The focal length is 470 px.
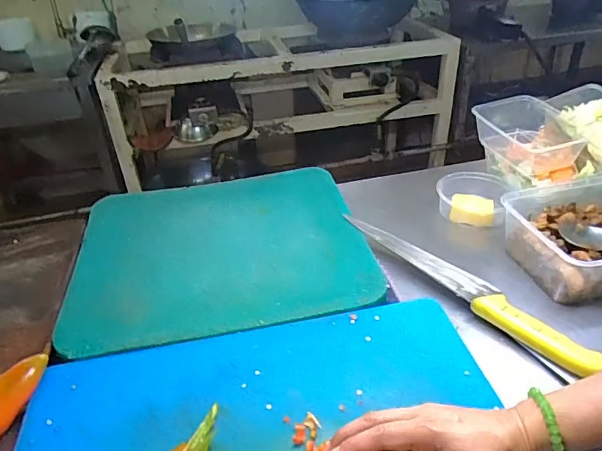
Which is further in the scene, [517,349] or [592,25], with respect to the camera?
[592,25]

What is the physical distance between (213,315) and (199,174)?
1.849m

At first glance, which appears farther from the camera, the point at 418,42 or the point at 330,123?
the point at 330,123

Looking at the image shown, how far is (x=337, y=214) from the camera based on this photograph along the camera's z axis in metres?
0.696

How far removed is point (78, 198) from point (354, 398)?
234.4cm

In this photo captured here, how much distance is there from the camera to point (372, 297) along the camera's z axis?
552 millimetres

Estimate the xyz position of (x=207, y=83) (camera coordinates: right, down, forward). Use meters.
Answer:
(-0.328, -0.497, 1.632)

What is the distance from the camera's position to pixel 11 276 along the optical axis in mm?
639

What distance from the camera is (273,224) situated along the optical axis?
0.690 metres

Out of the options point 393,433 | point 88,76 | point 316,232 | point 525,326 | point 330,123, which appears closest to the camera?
point 393,433

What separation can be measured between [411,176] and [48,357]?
2.029ft

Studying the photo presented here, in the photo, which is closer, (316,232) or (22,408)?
(22,408)

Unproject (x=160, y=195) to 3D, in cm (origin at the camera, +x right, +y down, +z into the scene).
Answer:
(-22.9, -4.9, 76.0)

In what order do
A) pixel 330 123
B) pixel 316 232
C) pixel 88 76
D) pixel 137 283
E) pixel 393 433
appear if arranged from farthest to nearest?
1. pixel 330 123
2. pixel 88 76
3. pixel 316 232
4. pixel 137 283
5. pixel 393 433

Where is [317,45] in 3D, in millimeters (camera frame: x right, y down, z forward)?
(78, -826, 2140)

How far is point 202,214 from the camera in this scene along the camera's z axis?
71.9 cm

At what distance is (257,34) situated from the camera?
203.2 cm

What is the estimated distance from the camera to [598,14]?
6.394 ft

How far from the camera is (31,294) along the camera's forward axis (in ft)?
1.983

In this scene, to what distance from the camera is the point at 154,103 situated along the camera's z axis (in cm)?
211.8

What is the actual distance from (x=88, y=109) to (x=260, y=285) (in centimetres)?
135.0

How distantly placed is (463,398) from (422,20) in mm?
1906

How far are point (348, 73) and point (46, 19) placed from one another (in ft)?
4.349
